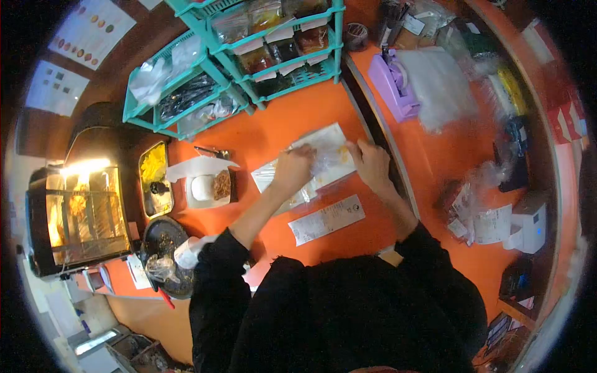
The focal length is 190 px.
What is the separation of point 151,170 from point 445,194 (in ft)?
3.510

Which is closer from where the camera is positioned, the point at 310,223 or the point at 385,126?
the point at 385,126

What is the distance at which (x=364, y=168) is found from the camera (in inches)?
13.78

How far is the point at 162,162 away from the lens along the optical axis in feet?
2.035

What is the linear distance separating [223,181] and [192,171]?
0.446 ft

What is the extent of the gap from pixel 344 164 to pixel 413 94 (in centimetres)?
31.5

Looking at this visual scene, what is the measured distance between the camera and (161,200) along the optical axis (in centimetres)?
66.9

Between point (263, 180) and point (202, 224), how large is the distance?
0.356 metres

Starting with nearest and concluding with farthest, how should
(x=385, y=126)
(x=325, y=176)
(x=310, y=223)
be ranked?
(x=325, y=176), (x=385, y=126), (x=310, y=223)

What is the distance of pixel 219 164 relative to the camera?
60.7 cm

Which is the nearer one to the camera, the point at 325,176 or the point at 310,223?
the point at 325,176

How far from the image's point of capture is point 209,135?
640 millimetres

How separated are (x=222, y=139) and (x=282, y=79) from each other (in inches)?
12.05

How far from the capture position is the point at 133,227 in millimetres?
599

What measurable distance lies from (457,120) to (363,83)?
32.4cm

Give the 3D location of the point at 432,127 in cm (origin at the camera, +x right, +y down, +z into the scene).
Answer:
(38.6, -19.5, 44.4)

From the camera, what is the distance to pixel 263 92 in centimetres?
58.0

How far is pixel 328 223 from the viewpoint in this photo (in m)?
0.580

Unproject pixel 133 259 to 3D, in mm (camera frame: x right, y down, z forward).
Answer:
(-878, 343, 654)

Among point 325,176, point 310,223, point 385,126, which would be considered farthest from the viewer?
point 310,223

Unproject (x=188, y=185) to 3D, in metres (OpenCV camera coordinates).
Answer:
(-0.402, -0.026, 0.596)

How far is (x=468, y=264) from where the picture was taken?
0.373 meters
